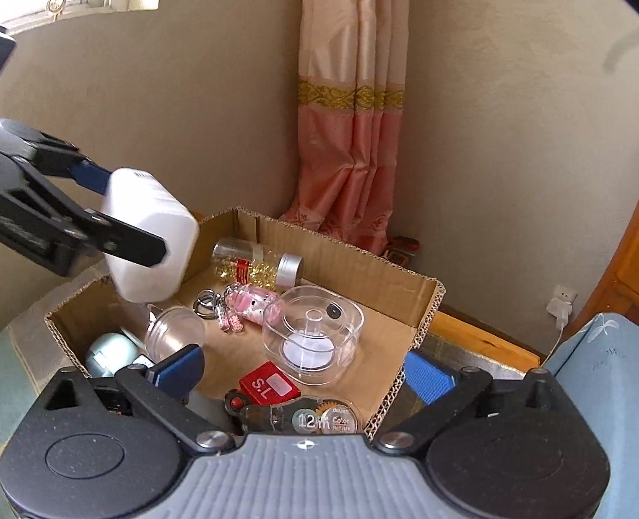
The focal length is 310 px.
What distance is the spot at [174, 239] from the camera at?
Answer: 15.8 centimetres
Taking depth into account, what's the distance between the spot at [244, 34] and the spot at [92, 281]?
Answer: 53.3 centimetres
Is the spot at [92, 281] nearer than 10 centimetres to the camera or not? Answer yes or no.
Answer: no
